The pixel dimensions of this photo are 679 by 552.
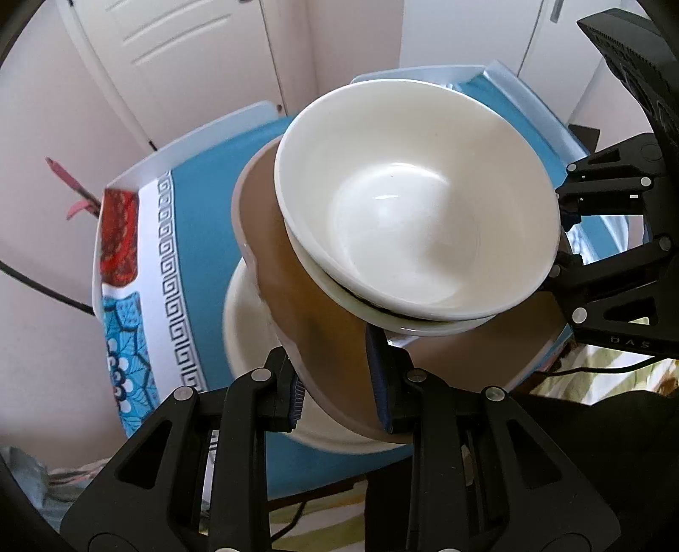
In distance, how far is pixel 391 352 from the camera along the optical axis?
0.09 m

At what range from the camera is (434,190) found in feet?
0.41

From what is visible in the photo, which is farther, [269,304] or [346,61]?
[346,61]

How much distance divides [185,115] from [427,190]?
4.288 feet

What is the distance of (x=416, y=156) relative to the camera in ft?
0.40

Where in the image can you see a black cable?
(37, 285)

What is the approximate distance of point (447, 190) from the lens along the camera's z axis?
0.406 feet

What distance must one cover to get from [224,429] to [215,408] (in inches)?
0.61

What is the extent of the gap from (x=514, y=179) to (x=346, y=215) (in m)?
0.09

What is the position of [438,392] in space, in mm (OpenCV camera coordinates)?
(30, 37, 69)

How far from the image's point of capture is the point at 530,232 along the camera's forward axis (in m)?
0.09

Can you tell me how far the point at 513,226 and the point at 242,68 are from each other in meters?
1.27

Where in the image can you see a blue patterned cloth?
(169, 263)

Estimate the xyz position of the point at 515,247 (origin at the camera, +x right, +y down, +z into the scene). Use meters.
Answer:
(0.078, -0.010, 0.097)

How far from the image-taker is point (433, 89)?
0.09 meters

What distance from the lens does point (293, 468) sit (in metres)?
0.16

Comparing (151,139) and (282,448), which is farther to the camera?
(151,139)

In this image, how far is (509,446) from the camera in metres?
0.04

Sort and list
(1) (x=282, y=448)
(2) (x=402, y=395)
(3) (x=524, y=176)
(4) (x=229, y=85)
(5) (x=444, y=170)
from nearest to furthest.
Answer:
1. (2) (x=402, y=395)
2. (3) (x=524, y=176)
3. (5) (x=444, y=170)
4. (1) (x=282, y=448)
5. (4) (x=229, y=85)
